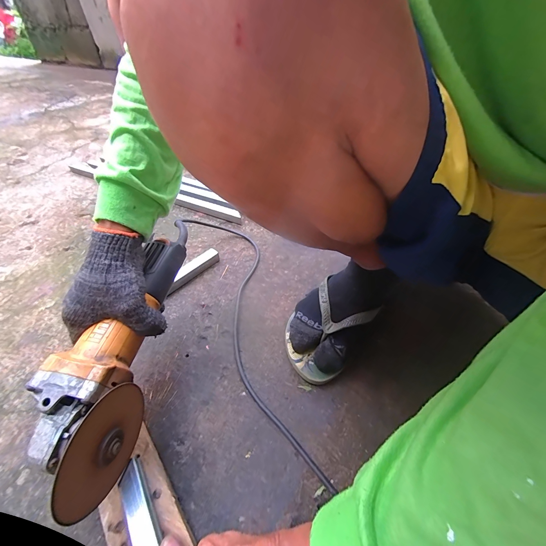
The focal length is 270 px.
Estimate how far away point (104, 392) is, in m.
0.272
